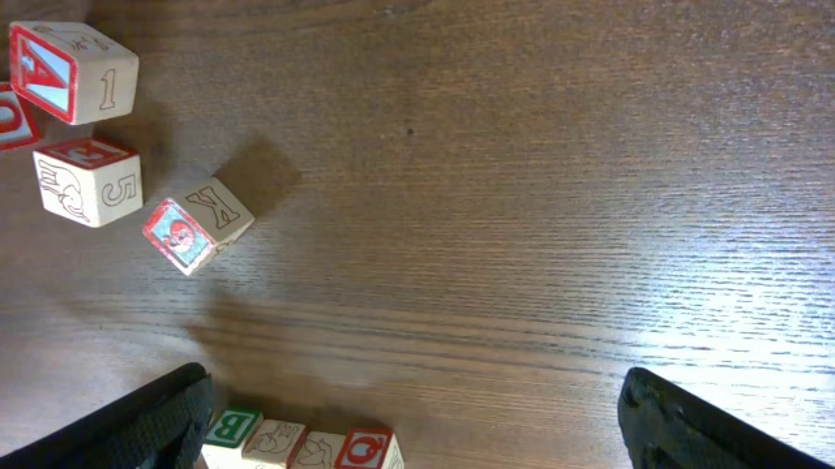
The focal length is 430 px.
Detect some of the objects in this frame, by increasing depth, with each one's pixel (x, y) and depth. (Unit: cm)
wooden alphabet block: [73, 72], 16.5 cm
wooden alphabet block: [192, 227], 18.4 cm
wooden alphabet block: [89, 181], 18.9 cm
wooden alphabet block: [223, 444], 25.6 cm
wooden alphabet block: [275, 444], 26.0 cm

